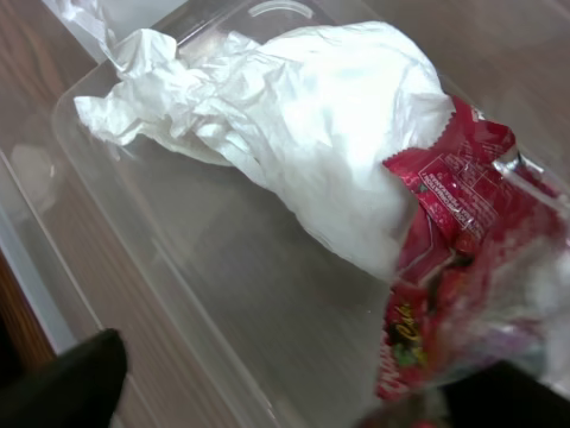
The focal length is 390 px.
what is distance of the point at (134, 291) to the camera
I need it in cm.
21.1 cm
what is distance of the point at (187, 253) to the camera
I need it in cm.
21.2 cm
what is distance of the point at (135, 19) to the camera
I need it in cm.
26.2 cm
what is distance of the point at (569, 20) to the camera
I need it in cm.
22.9 cm
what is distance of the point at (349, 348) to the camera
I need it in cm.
19.0 cm
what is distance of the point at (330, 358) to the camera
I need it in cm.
18.9 cm
